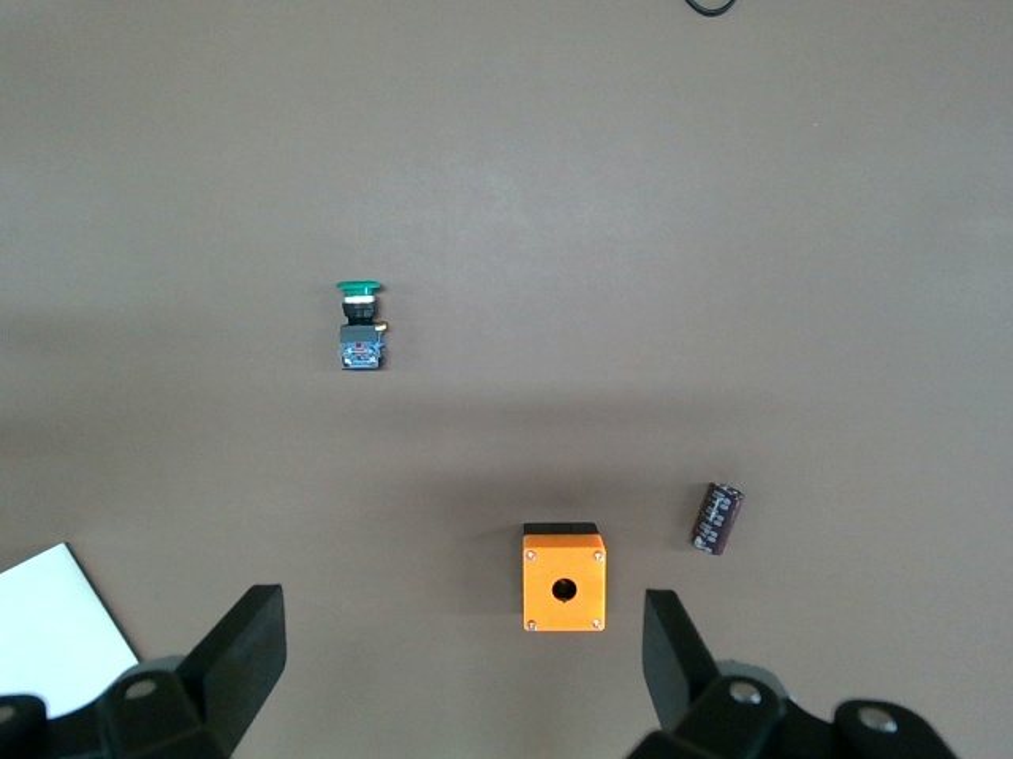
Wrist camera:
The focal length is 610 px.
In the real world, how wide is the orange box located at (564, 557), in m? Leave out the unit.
0.071
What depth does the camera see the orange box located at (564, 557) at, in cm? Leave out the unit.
53.8
